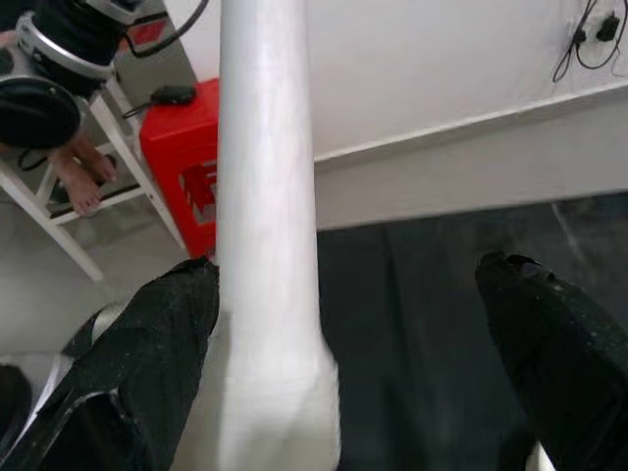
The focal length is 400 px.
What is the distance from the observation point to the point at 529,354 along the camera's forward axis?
0.08 meters

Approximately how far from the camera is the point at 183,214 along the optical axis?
1147 mm

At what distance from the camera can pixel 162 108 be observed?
1.10 m

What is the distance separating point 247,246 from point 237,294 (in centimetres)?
1.8

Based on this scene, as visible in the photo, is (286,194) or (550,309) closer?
(550,309)

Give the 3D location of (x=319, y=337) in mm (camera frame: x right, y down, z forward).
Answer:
(2, 35, 133)

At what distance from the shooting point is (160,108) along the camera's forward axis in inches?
43.27

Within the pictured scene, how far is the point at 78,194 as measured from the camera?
1181 mm

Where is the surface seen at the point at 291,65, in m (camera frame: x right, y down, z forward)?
(-0.008, -0.064, 0.152)

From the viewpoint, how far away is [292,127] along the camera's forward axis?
0.15m

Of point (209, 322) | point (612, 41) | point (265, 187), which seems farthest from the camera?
point (612, 41)

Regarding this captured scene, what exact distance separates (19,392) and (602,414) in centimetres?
35.0

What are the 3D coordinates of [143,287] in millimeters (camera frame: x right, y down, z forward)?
(-36, 12, 84)

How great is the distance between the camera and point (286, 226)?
141 mm

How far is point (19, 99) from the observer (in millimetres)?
286

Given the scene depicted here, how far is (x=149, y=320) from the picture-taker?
71 millimetres

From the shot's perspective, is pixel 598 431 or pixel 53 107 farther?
pixel 53 107

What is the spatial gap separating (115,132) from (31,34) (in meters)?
0.86

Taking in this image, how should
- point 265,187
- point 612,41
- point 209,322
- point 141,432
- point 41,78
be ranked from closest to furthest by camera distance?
point 141,432 < point 209,322 < point 265,187 < point 41,78 < point 612,41

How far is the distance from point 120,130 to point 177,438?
1.20 m

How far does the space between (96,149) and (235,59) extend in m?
1.28

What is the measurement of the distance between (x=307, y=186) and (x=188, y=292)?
8.0 centimetres

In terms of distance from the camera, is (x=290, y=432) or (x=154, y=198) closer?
(x=290, y=432)
